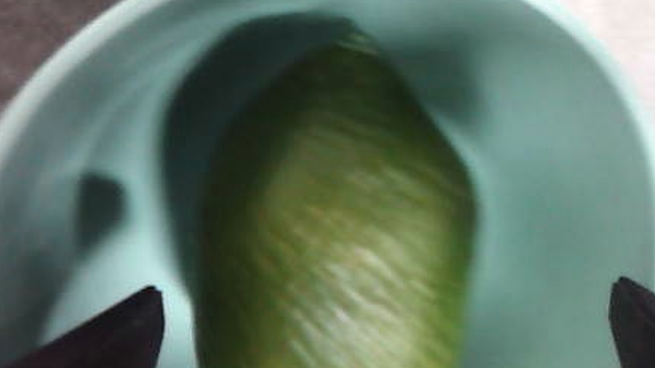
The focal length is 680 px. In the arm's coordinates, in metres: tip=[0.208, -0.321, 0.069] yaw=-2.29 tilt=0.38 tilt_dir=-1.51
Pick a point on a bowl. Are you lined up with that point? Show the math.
Bowl: pixel (74, 210)
Going straight down, the gripper lands at: (395, 301)
Gap right in the image ≈ -0.056 m
Gap up in the image ≈ 0.015 m
Image right, in the arm's axes = (cos(yaw), sin(yaw)) = (cos(-2.29), sin(-2.29)) = (-0.659, -0.752)
Image up, in the arm's axes = (-sin(yaw), cos(yaw)) = (0.752, -0.659)
Move = gap right × image right + gap up × image up = -0.056 × (-0.659, -0.752) + 0.015 × (0.752, -0.659) = (0.048, 0.032) m
Target = tip + move = (0.208, -0.321) + (0.048, 0.032) = (0.256, -0.289) m
Distance to move = √(0.048² + 0.032²) = 0.058 m
Lined up (within 0.02 m)? 0.058 ≥ 0.02, so no
